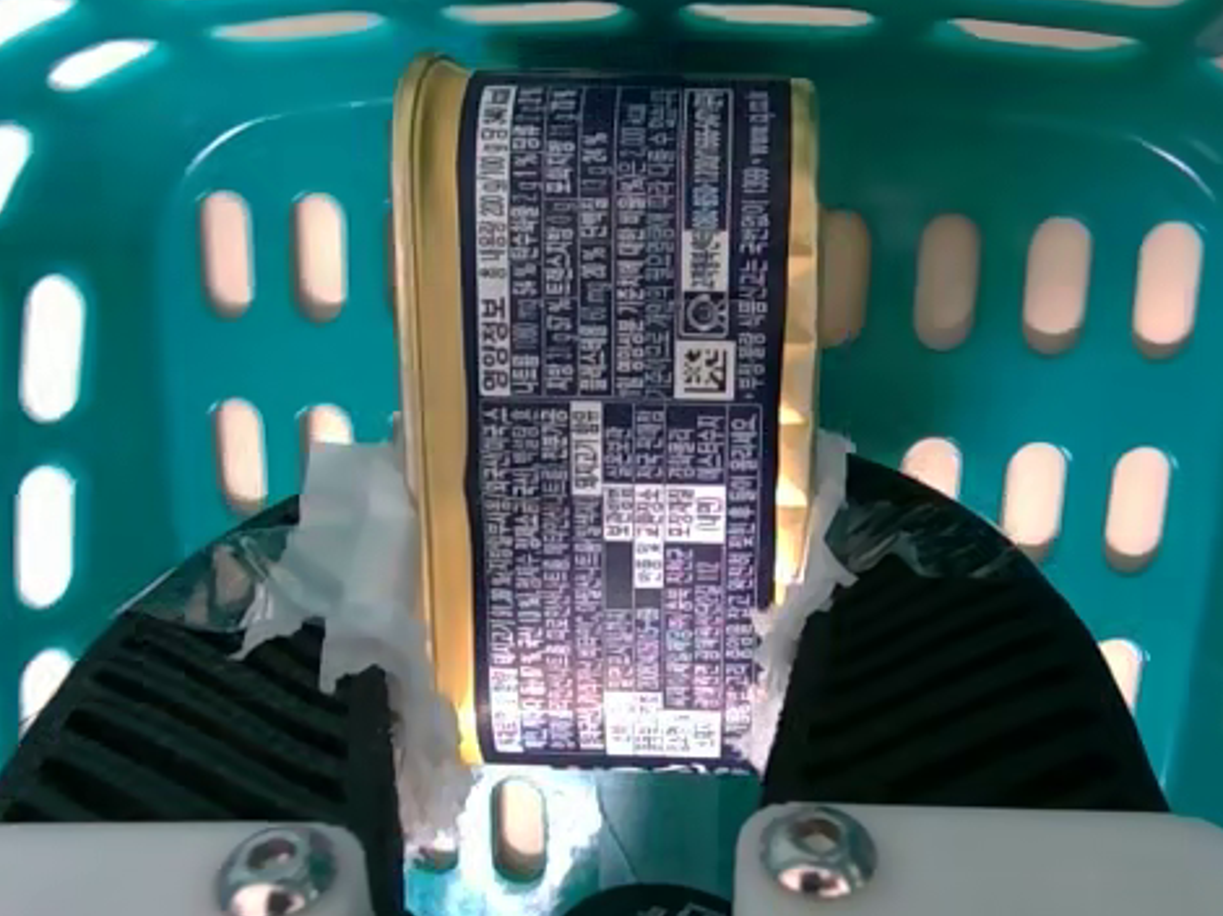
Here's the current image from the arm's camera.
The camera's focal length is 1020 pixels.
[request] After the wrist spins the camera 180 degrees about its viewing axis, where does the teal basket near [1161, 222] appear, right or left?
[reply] Left
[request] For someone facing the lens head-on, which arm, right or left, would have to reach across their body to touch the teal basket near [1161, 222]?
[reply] Right
